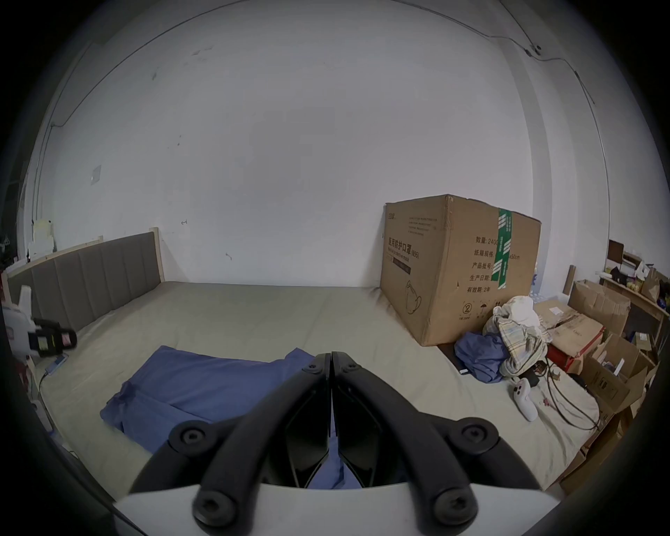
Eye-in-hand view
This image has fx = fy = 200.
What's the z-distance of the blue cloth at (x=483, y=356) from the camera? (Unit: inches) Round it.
17
